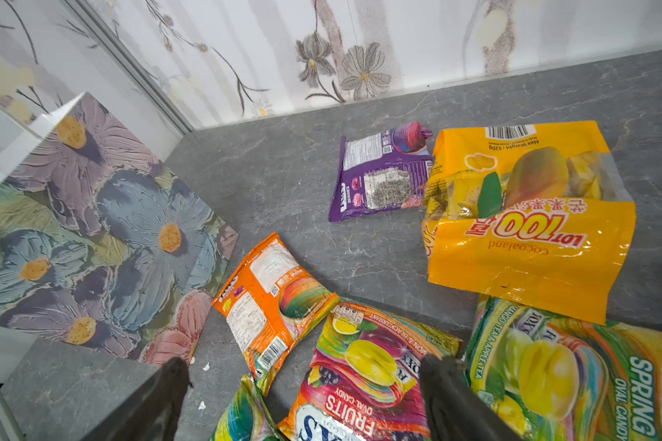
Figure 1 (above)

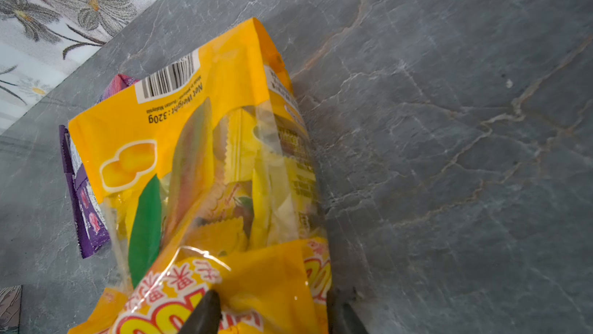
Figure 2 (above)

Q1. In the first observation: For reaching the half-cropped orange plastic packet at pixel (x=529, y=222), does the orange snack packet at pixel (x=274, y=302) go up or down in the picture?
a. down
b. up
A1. b.

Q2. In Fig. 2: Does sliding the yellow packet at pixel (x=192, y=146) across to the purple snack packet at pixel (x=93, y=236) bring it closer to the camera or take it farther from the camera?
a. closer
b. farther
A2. b.

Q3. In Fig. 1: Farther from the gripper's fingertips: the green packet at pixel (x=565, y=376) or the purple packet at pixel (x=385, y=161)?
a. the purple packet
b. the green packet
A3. a.

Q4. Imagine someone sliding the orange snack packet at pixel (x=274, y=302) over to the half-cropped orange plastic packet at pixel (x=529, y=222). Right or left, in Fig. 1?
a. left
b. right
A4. b.

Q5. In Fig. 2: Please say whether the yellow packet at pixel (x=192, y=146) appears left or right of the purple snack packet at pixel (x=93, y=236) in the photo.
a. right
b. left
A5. a.

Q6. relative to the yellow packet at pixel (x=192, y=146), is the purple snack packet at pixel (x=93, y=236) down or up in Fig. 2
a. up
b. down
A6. b.

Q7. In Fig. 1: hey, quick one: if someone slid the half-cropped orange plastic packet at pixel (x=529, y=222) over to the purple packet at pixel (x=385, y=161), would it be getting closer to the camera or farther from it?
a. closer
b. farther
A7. b.

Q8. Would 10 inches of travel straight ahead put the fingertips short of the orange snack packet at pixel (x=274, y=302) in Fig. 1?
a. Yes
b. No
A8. b.

